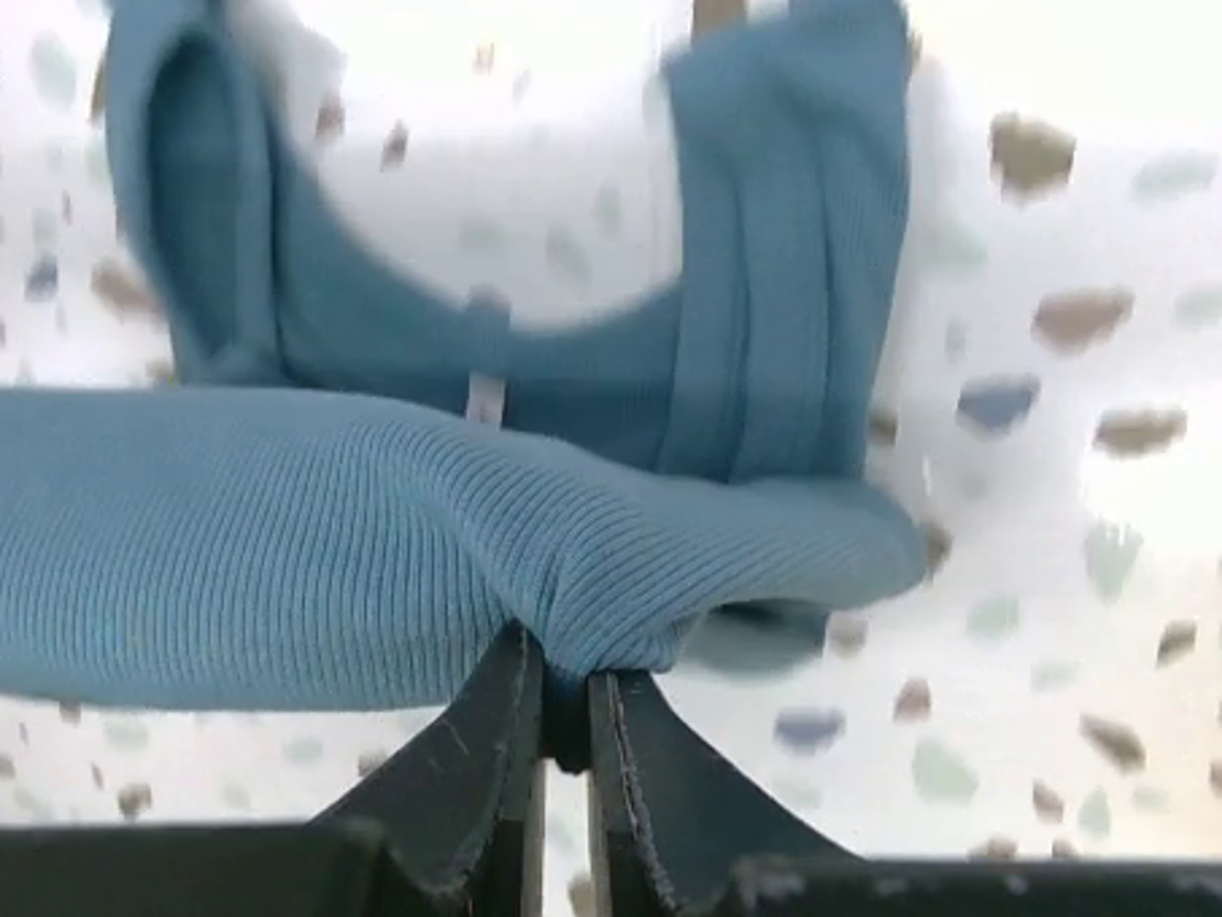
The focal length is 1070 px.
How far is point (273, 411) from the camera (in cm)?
17.2
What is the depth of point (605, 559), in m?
0.14
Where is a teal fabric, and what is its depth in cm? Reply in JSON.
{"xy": [206, 546], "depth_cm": 15.6}
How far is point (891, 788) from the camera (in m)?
0.29
